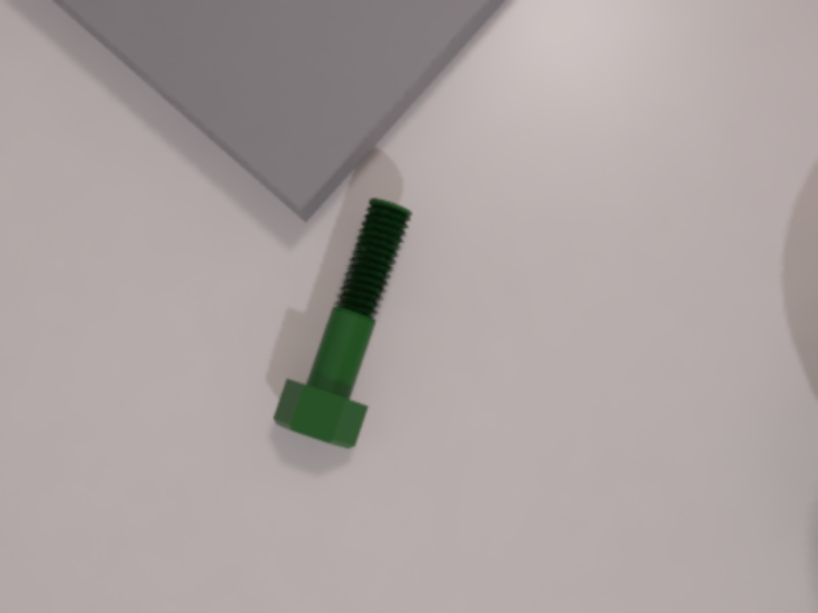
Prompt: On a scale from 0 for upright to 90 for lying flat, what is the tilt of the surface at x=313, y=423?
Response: 88 degrees

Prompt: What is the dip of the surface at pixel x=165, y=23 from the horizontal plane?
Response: 0 degrees

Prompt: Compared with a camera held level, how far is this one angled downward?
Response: 85 degrees

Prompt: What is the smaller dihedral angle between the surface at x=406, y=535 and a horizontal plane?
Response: 0 degrees

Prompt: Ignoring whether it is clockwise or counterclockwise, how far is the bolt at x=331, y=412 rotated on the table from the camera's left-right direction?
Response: 71 degrees

